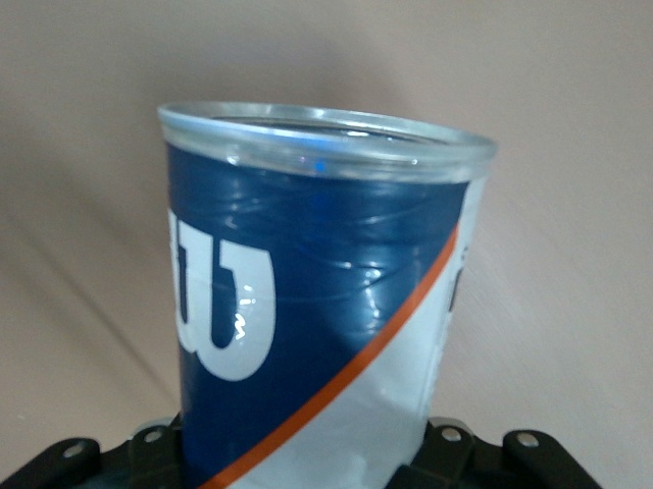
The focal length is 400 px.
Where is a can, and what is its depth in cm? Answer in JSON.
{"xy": [322, 221], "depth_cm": 9.7}
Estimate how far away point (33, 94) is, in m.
0.207
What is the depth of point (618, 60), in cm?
18.0
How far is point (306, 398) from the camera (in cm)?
9.7
